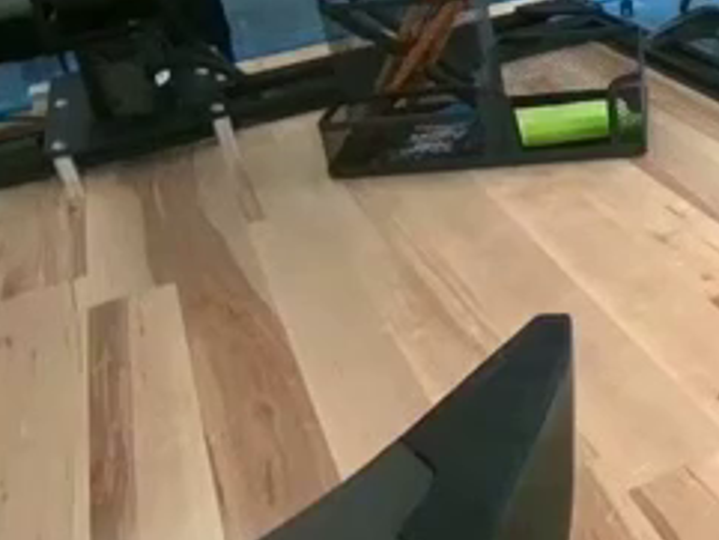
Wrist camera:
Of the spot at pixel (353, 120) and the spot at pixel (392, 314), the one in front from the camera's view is the spot at pixel (392, 314).
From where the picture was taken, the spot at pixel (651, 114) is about 61.3 centimetres away.
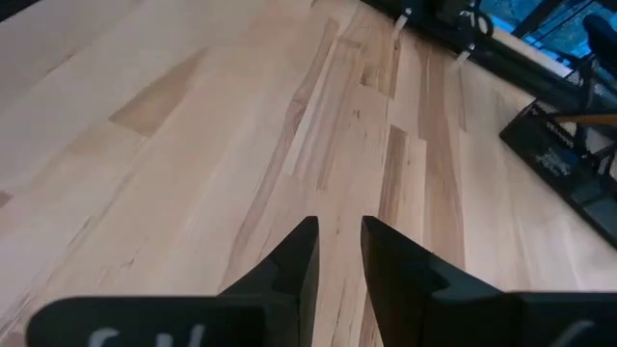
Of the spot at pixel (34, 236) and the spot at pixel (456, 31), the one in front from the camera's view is the spot at pixel (34, 236).
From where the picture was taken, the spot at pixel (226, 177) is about 22.3 centimetres away.
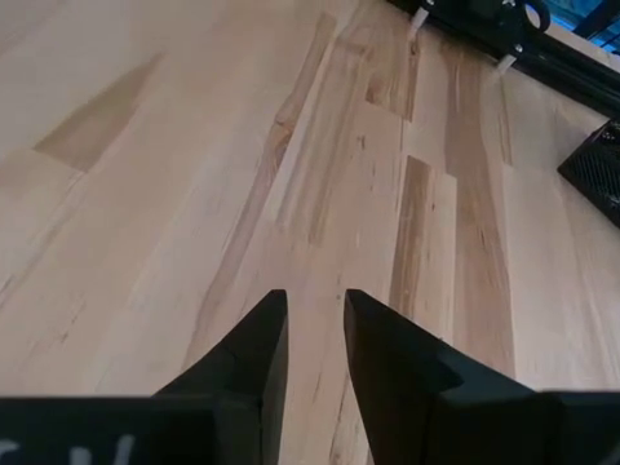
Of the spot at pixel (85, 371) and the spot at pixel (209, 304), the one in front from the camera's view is the spot at pixel (85, 371).
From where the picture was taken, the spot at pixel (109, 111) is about 23.8 centimetres away.
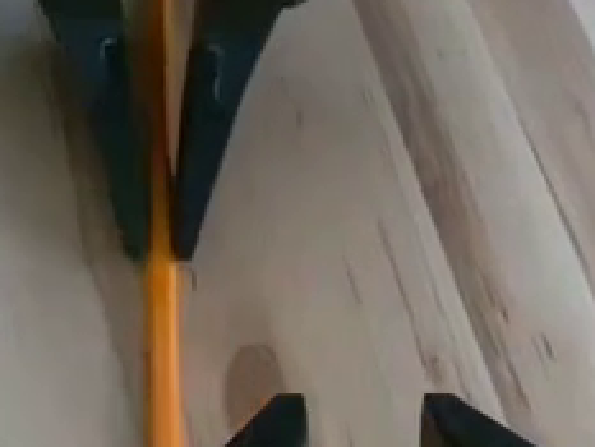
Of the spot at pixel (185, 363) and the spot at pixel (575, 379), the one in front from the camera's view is the spot at pixel (185, 363).
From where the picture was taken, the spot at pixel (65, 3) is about 18.7 centimetres away.
